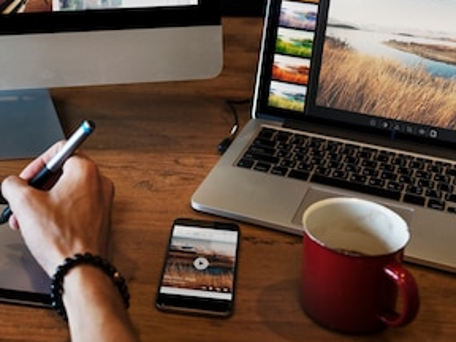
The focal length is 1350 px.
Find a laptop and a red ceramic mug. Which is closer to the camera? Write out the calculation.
Laptop: at (398, 103), depth: about 139.5 cm
Red ceramic mug: at (357, 266), depth: about 114.2 cm
Compare the depths: 114.2 < 139.5
Closer: red ceramic mug
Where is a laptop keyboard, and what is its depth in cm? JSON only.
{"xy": [383, 173], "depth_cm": 134.1}
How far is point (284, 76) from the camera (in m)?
1.44
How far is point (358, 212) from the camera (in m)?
1.21
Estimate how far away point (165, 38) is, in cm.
144.6
